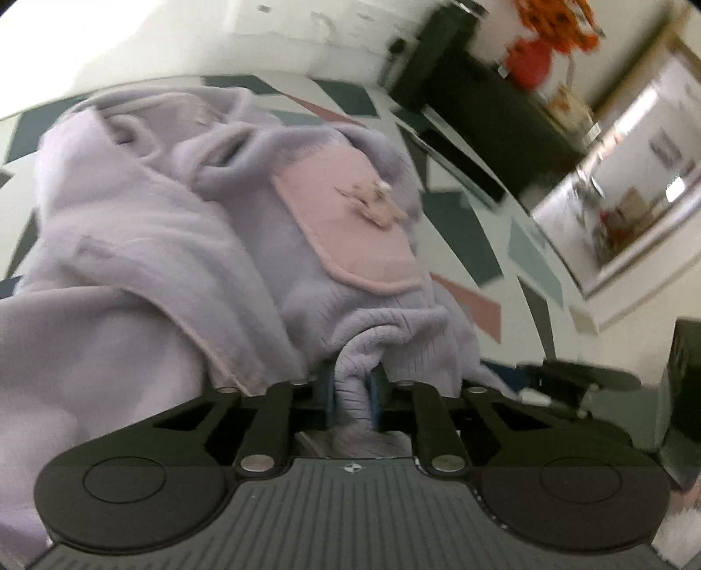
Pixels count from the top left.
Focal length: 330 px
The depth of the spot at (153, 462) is 0.052 meters.
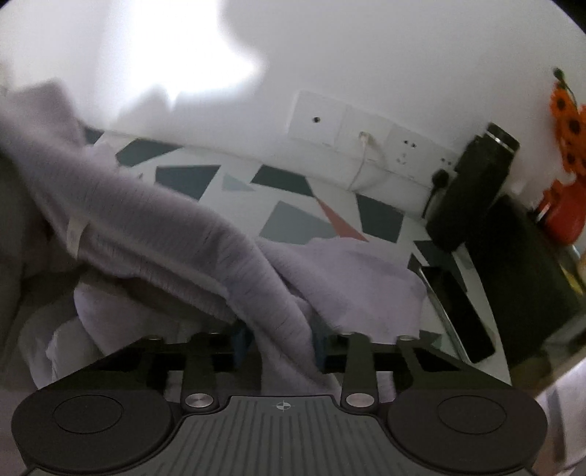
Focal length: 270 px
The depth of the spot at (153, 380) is 0.064 meters.
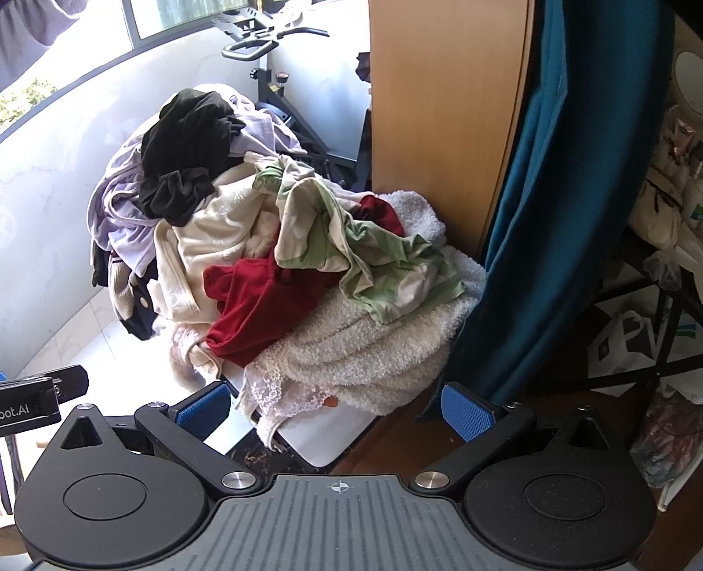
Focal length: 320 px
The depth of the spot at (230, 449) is 0.994 meters.
